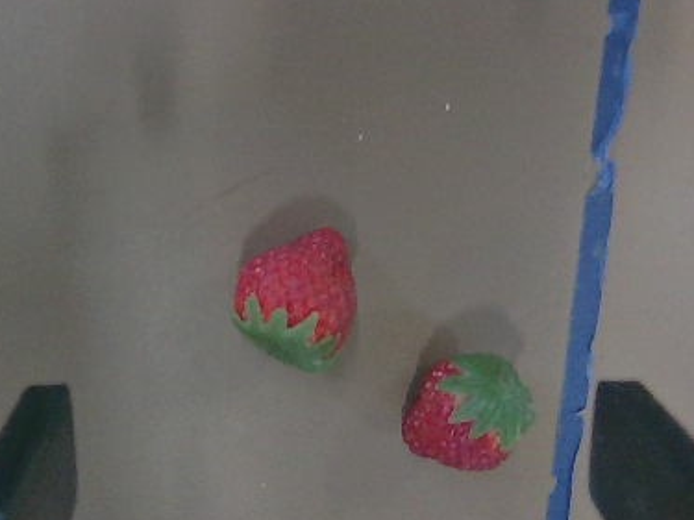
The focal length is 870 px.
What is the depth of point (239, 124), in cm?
22.3
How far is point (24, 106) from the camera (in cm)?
20.9
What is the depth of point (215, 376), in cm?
24.4
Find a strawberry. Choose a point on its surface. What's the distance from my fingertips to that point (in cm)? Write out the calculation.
Where the fingertips would meet: at (331, 408), depth ≈ 15.9 cm
Strawberry: at (297, 289), depth ≈ 21.5 cm
Ahead = object depth − fingertip depth = 21.5 − 15.9 = 5.6 cm
Right of the fingertips ≈ -0.4 cm
Down from the fingertips ≈ -1.6 cm
Total distance = √(ahead² + right² + down²) = √(5.6² + (-0.4)² + (-1.6)²) = 5.8 cm
